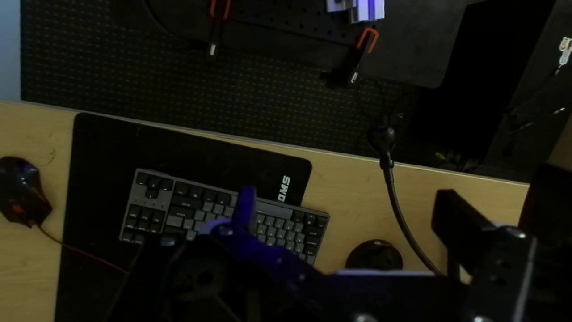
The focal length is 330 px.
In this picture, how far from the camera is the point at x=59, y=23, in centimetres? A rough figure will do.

The range from the camera to the point at x=59, y=23 is 106 centimetres.

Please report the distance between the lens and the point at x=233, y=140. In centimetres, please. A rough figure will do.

The point at x=233, y=140 has a depth from the camera of 57 centimetres.

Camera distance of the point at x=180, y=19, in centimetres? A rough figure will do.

The depth of the point at x=180, y=19 is 55 centimetres.

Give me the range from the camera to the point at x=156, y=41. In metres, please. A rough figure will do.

In this image, the depth of the point at x=156, y=41 is roughly 1.10 metres.

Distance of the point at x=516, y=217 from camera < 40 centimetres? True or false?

False

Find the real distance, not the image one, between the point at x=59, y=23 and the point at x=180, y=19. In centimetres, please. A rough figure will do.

A string stretched from the point at x=59, y=23 to the point at x=180, y=19 would measure 78 centimetres.

